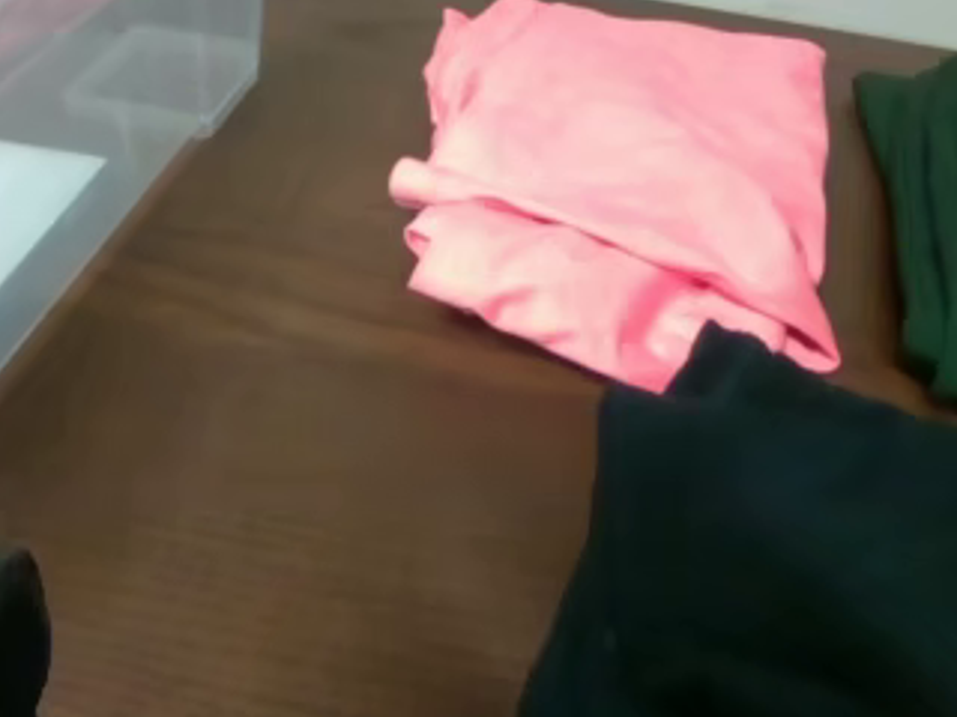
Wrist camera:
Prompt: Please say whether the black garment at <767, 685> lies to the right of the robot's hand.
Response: Yep

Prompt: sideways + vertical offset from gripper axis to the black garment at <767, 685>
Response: Right by 5.5 centimetres / down by 10.6 centimetres

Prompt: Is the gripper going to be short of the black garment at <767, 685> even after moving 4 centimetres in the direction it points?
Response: Yep

